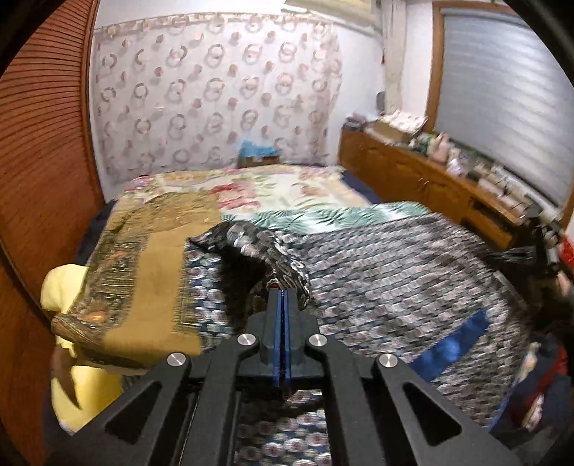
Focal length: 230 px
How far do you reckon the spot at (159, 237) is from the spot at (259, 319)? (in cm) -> Around 23.0 centimetres
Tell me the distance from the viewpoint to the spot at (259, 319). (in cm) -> Around 9.0 centimetres
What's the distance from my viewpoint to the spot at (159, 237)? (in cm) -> Around 25.9 centimetres
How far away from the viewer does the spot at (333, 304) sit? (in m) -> Around 0.267 metres
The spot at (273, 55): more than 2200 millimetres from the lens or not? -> No
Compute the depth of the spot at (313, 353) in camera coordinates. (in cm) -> Around 6.9 centimetres
